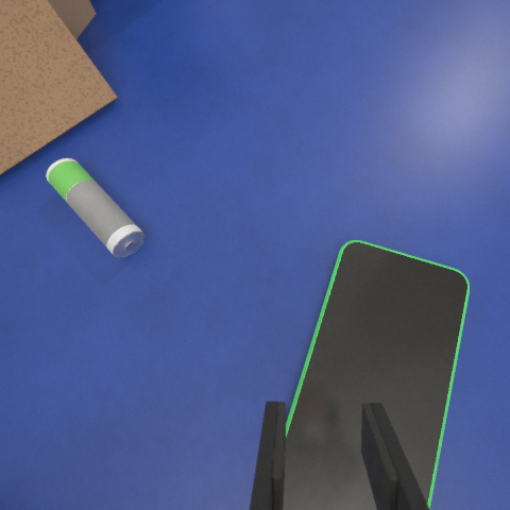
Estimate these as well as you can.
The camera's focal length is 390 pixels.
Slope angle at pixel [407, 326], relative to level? roughly 0 deg
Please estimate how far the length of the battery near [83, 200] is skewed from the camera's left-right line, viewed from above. roughly 47 deg
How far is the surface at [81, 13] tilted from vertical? roughly 0 deg
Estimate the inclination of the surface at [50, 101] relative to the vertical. roughly 35 deg
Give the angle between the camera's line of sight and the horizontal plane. roughly 69 deg
